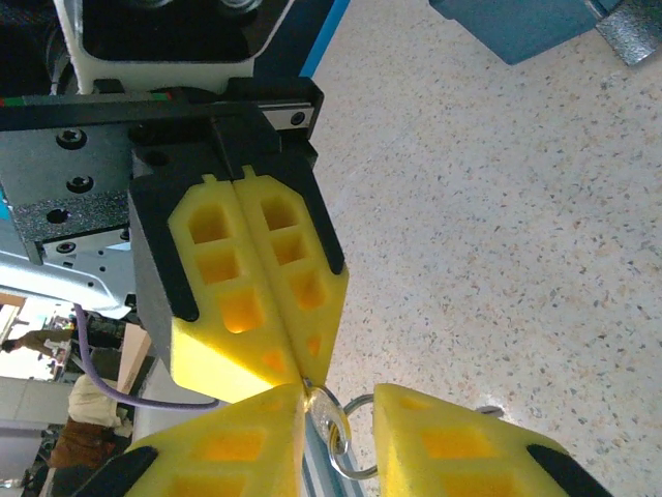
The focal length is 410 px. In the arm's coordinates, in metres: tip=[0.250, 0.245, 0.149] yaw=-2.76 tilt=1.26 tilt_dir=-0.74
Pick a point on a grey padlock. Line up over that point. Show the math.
Grey padlock: at (631, 28)
Where the gripper would land: (616, 446)
Error right in the image ~ 0.078 m
Error up in the image ~ 0.170 m
Image right, in the arm's axes = (cos(yaw), sin(yaw)) = (cos(-2.76), sin(-2.76)) = (-0.928, -0.372)
Image up, in the arm's axes = (-sin(yaw), cos(yaw)) = (0.372, -0.928)
Move = error right * image right + error up * image up = 0.078 * (-0.928, -0.372) + 0.170 * (0.372, -0.928) = (-0.009, -0.187) m
Target = tip + move = (0.250, 0.245) + (-0.009, -0.187) = (0.241, 0.058) m
Length of the move = sqrt((-0.009)**2 + (-0.187)**2) = 0.187 m
Lined up to begin with (within 0.02 m)? 0.187 >= 0.02, so no
